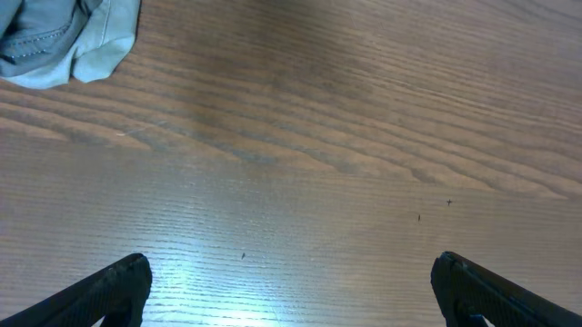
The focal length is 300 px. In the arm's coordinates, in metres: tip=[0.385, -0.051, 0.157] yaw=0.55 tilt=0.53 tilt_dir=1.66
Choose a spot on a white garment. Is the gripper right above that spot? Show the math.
White garment: at (100, 49)
Spot straight below the gripper: (244, 204)
Gap right in the picture ≈ -0.109 m
Gap up in the picture ≈ 0.120 m
Picture right, in the arm's axes = (cos(yaw), sin(yaw)) = (cos(0.55), sin(0.55)) = (0.853, 0.523)
Picture up, in the arm's axes = (-sin(yaw), cos(yaw)) = (-0.523, 0.853)
Move = gap right · picture right + gap up · picture up = -0.109 · (0.853, 0.523) + 0.120 · (-0.523, 0.853) = (-0.156, 0.045) m
New position = tip + move = (0.385, -0.051) + (-0.156, 0.045) = (0.229, -0.006) m
Distance to move = √((-0.156)² + 0.045²) = 0.162 m
Lined up (within 0.02 m)? 0.162 ≥ 0.02, so no
